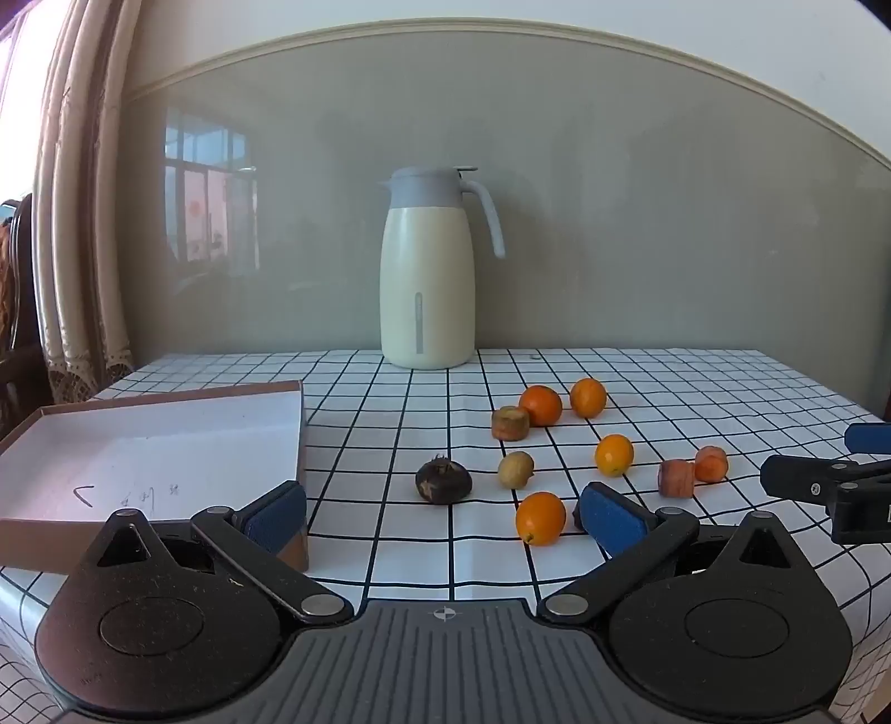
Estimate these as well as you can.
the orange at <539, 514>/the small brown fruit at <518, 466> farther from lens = small brown fruit
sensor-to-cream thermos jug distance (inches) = 20.4
